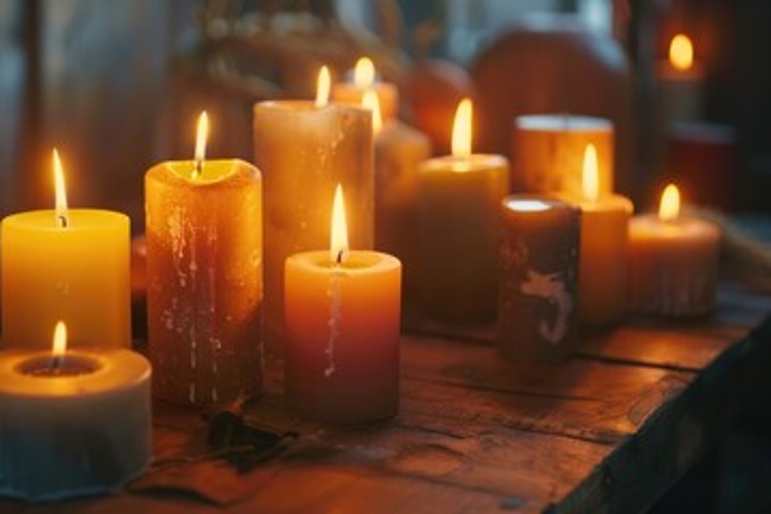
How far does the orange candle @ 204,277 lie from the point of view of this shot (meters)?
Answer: About 1.067 m.
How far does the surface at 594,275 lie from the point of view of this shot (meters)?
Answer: About 1.266 m.
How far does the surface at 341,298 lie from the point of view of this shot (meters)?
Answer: About 1.060 m.
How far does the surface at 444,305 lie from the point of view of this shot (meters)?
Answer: About 1.293 m.
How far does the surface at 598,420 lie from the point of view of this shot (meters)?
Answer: About 1.081 m.
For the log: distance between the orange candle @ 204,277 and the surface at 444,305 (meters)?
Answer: About 0.267 m.
